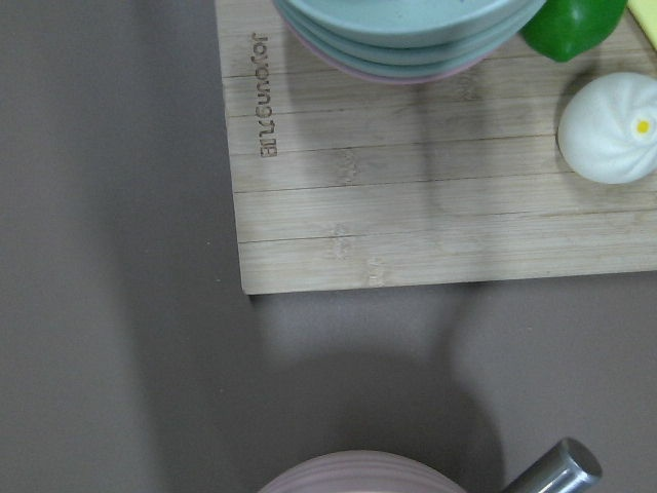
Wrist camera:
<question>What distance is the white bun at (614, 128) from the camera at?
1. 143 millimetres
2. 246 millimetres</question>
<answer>2. 246 millimetres</answer>
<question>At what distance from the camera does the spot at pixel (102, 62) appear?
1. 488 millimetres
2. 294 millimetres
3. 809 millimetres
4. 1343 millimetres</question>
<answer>2. 294 millimetres</answer>
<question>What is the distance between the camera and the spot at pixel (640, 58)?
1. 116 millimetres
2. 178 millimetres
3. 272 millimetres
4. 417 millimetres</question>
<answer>3. 272 millimetres</answer>
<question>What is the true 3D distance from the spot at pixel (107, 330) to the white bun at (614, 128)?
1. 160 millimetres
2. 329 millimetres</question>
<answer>2. 329 millimetres</answer>
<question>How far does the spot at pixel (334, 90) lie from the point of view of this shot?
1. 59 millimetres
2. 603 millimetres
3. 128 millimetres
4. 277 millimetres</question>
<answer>4. 277 millimetres</answer>
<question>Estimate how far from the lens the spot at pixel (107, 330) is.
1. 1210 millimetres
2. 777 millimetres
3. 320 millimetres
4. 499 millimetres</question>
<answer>3. 320 millimetres</answer>
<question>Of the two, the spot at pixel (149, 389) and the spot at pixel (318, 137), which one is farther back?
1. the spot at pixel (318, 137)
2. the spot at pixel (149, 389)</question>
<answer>2. the spot at pixel (149, 389)</answer>
